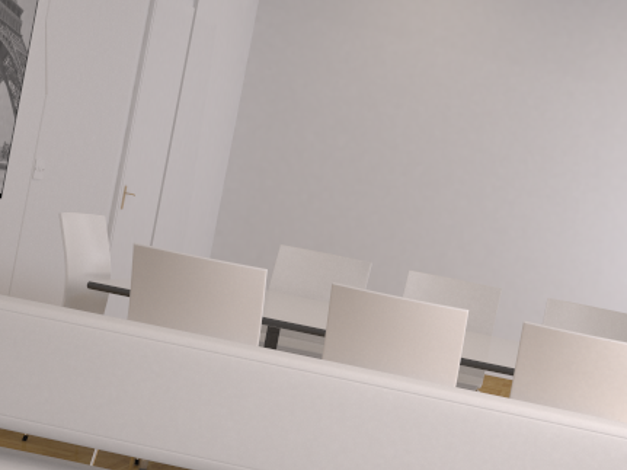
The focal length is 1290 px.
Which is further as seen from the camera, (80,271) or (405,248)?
(405,248)

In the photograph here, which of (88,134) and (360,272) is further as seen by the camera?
(88,134)

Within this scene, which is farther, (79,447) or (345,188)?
(345,188)

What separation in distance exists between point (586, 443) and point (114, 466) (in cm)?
299

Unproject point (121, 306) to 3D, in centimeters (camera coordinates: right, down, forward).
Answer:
(-132, 50, 924)

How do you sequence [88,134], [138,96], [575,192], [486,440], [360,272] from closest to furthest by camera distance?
[486,440], [360,272], [88,134], [138,96], [575,192]

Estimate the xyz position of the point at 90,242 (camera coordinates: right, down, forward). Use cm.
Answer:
(-95, 3, 573)

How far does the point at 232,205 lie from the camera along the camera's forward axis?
36.5 ft

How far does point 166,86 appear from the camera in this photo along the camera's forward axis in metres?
9.26

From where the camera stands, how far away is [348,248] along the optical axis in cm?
1091

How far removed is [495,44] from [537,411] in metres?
8.32

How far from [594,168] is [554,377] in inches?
255

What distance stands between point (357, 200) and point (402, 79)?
42.5 inches

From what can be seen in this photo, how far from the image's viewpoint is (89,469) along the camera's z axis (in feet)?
9.52

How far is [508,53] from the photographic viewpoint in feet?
34.9

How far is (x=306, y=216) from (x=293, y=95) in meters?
1.02

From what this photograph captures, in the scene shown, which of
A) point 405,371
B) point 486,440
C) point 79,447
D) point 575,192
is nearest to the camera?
point 486,440

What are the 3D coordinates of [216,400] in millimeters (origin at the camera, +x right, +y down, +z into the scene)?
(-201, 347, 2741)

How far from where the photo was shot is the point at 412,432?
265 centimetres

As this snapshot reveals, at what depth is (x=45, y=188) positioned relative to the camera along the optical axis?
288 inches

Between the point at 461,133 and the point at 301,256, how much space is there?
4502 millimetres

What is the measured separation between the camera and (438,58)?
10.8 metres

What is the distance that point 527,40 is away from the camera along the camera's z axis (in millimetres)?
10607
